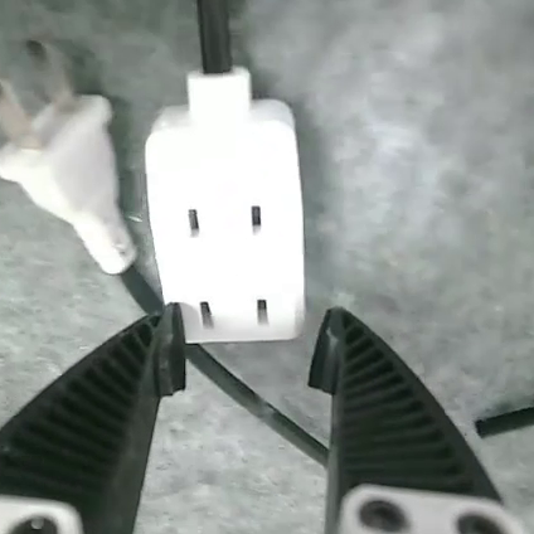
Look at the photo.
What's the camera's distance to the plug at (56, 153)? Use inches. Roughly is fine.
4 in.
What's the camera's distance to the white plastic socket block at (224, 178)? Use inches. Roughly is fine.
4 in.
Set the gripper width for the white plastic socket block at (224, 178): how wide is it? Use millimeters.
29 mm.
